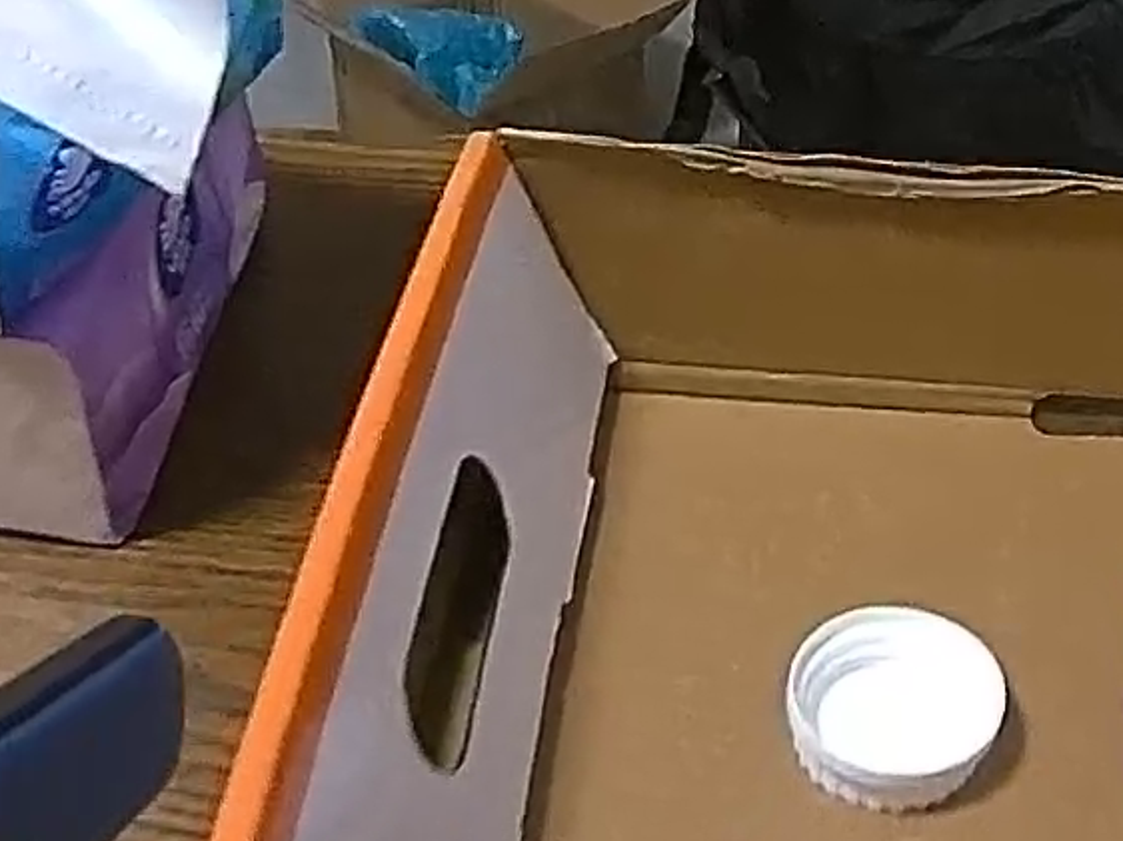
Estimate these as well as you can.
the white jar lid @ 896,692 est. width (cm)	4
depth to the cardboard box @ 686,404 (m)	0.36
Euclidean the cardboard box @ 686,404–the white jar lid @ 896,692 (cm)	11
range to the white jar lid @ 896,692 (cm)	27
